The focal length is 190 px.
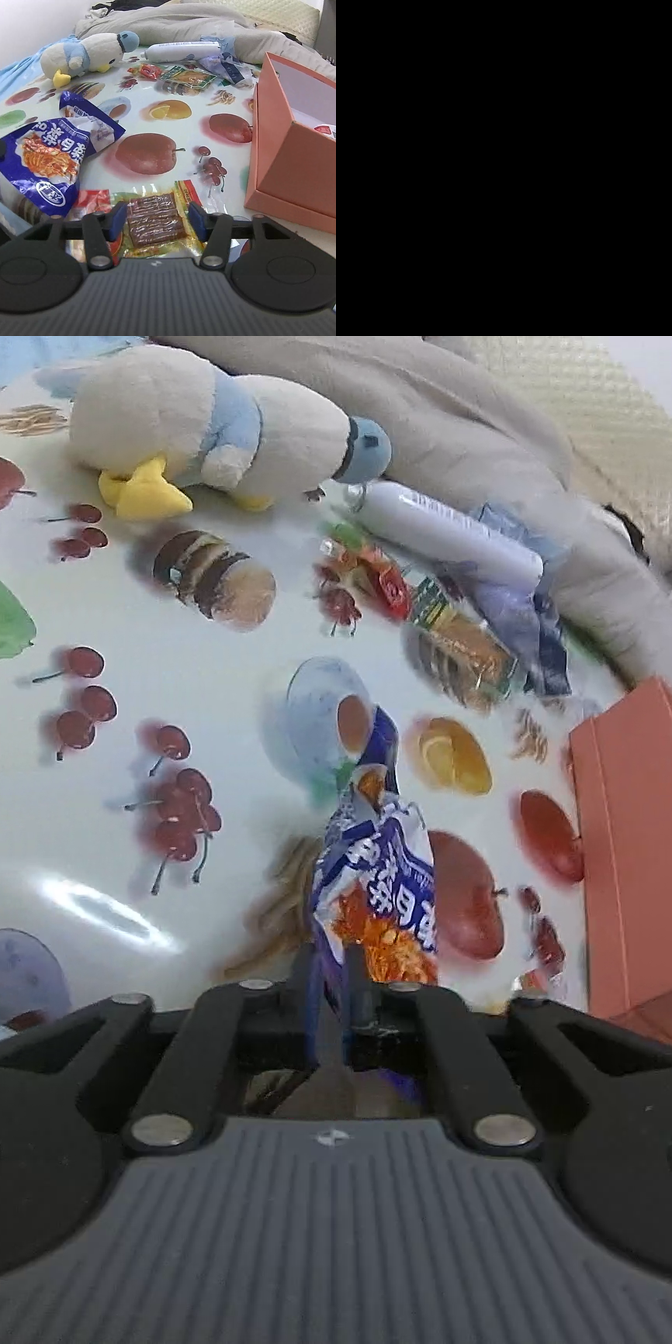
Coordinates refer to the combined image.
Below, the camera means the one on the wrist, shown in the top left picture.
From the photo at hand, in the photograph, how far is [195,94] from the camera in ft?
1.252

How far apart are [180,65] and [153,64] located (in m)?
0.081

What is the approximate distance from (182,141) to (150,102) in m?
0.121

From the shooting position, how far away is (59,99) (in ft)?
1.164

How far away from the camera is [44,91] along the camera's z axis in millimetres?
385

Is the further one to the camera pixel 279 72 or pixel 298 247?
pixel 279 72

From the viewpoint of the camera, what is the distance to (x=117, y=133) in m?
0.263

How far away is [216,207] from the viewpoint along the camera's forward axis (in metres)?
0.211

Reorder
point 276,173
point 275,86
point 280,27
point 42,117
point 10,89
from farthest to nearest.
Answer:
point 280,27 → point 10,89 → point 42,117 → point 275,86 → point 276,173

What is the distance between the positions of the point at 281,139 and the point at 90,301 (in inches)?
6.73

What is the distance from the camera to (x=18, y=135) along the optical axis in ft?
0.504

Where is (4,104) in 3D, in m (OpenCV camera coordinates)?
(-0.423, -0.161, 0.342)

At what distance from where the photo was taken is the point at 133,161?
0.817 ft

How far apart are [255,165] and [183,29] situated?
620 millimetres

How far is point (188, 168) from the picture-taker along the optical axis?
247mm

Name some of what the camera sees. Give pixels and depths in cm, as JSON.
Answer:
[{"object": "white tube", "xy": [180, 52], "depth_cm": 46.9}, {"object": "fruit-print cloth", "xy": [180, 128], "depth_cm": 30.3}, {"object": "red packet", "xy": [149, 71], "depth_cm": 42.7}, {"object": "green packet", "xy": [187, 77], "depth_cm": 41.8}, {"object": "open orange box", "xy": [283, 168], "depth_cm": 15.5}, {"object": "plush penguin", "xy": [86, 56], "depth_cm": 37.7}]

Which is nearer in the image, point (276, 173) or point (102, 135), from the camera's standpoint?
point (276, 173)

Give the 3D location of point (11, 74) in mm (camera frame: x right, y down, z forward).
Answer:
(-584, -347, 474)
